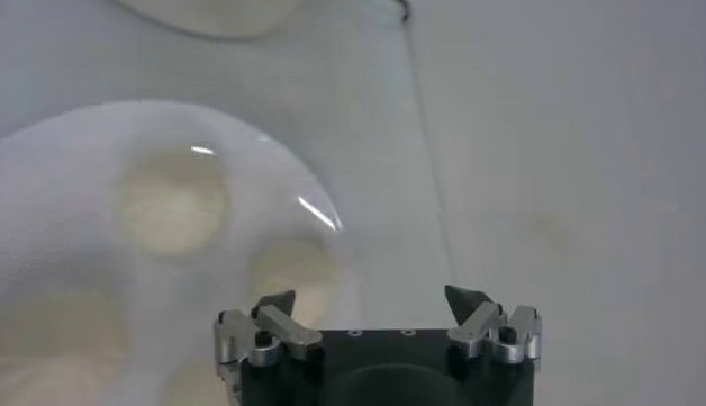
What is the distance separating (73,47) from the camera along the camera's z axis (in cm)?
29.0

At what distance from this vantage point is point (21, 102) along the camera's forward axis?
0.262 meters

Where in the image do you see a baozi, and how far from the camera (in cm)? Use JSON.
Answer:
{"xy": [298, 272], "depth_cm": 35.9}

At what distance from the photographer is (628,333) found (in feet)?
1.205

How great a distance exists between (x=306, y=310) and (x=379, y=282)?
0.104 meters

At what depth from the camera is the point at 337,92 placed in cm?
45.8

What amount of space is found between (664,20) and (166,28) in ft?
1.548

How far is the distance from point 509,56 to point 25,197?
50.4 centimetres

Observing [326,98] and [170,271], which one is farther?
[326,98]

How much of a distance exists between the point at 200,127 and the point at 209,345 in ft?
0.592

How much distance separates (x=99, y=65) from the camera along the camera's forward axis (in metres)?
0.298

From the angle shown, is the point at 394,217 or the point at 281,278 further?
the point at 394,217

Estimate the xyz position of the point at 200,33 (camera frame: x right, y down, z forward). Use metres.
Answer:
(-0.146, -0.162, 0.356)

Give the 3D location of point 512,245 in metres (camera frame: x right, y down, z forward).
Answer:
(0.200, 0.054, 0.462)

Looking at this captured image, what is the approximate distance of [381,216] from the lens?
1.489 feet

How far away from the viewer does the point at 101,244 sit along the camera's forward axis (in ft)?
0.873

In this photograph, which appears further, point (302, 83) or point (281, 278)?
point (302, 83)

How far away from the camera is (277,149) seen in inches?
13.87
